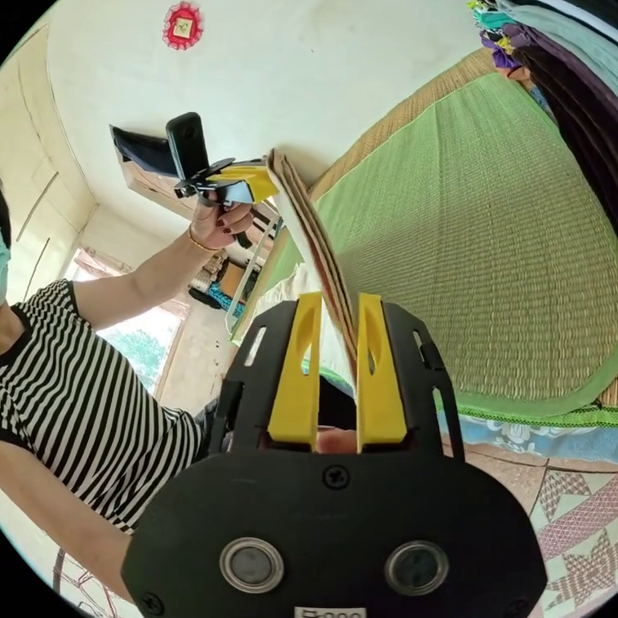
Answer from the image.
[request] The surface at [152, 352]: more than 200 centimeters from the lens or not? Yes or no?
[reply] Yes
[request] The surface at [475, 422] is it farther from camera than the surface at [370, 384]? Yes or no?
[reply] Yes
[request] What depth does the camera see the surface at [529, 384] at, in centimetres?
[reply] 11.9
[request] Guess how far the surface at [452, 335] is from the lens. In centimetres, please.
[reply] 20.2
